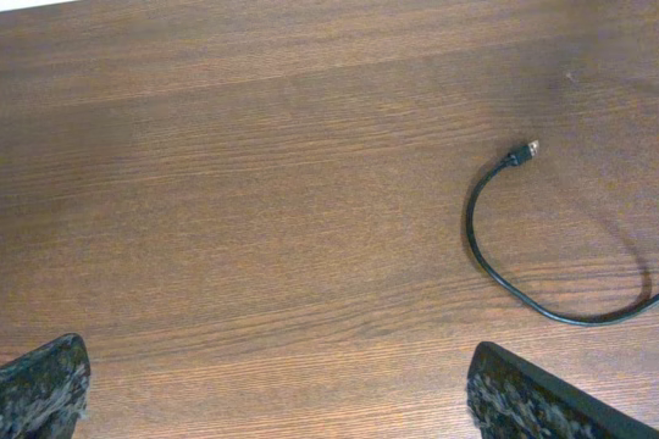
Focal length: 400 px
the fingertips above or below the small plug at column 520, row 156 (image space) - below
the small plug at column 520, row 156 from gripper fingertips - 37.1 centimeters
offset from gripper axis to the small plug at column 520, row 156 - 22.3 centimeters to the right, 3.8 centimeters down
